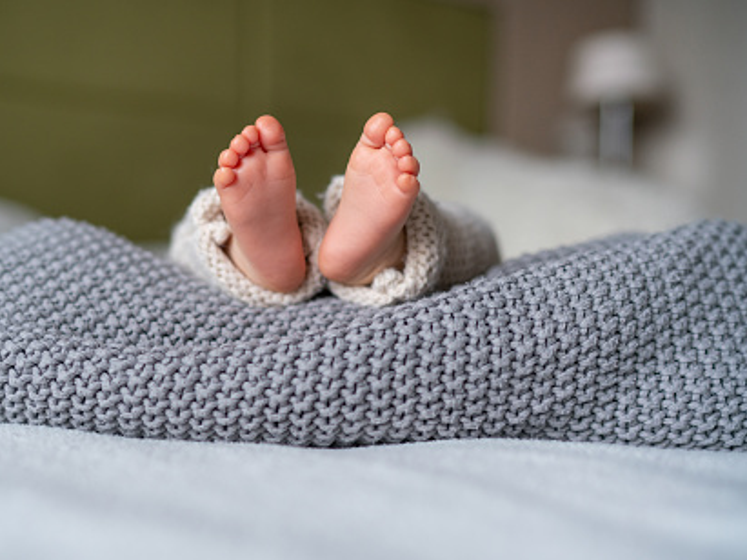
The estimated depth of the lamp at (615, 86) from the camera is 2.4 metres.
